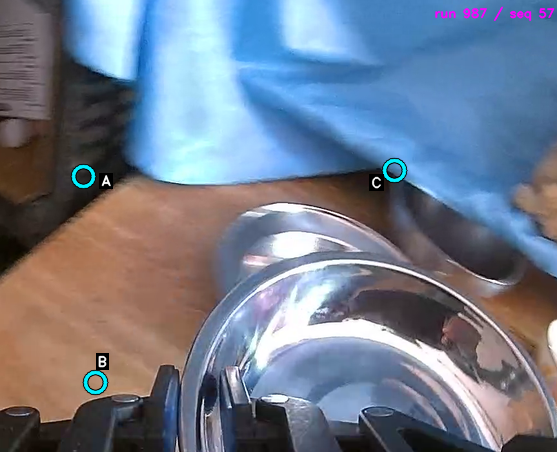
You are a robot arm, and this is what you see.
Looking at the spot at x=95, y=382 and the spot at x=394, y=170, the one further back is the spot at x=394, y=170.
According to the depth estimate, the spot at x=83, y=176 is 0.350m from the camera.
